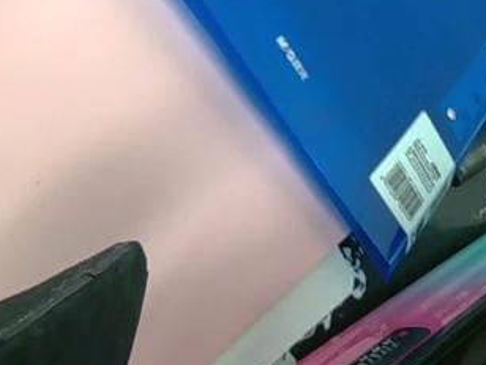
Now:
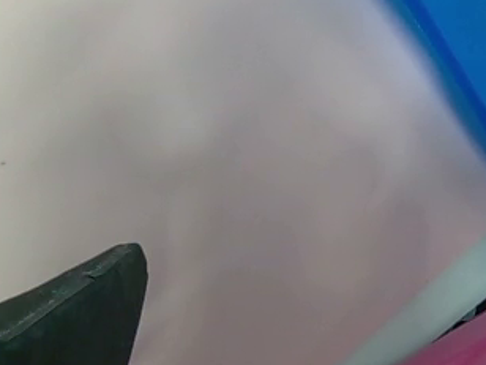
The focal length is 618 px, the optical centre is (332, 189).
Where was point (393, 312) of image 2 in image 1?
[272, 301]
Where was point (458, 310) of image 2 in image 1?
[318, 310]
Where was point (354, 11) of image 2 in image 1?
[236, 114]
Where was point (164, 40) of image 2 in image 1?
[130, 121]
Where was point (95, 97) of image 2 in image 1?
[91, 149]
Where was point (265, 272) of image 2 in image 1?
[188, 263]
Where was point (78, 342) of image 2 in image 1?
on the gripper
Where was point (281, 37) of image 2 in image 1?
[195, 125]
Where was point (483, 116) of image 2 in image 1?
[314, 167]
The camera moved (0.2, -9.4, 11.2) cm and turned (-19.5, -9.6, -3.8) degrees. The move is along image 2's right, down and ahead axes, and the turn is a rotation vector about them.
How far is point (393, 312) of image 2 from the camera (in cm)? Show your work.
Same point in image 1: (272, 301)
Lens distortion: small
Without the rotation = (272, 301) rotated by (19.5, 9.6, 3.8) degrees = (377, 87)
Parallax in y = 87 - 312 = -225 px
Pixels from centre = 87 - 189 = -102 px
Depth = (focal length * move down - pixels from centre * move ahead) / parallax = (618 * (-9.4) - (-102) * 11.2) / (-225) = (-5809.2 - (-1142.4)) / (-225) = -4666.8 / (-225) = 20.7 cm
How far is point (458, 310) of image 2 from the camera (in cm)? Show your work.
Same point in image 1: (318, 310)
Lens distortion: small
Without the rotation = (318, 310) rotated by (19.5, 9.6, 3.8) degrees = (422, 100)
Parallax in y = 100 - 310 = -210 px
Pixels from centre = 100 - 189 = -89 px
Depth = (focal length * move down - pixels from centre * move ahead) / parallax = (618 * (-9.4) - (-89) * 11.2) / (-210) = (-5809.2 - (-996.8)) / (-210) = -4812.4 / (-210) = 22.9 cm
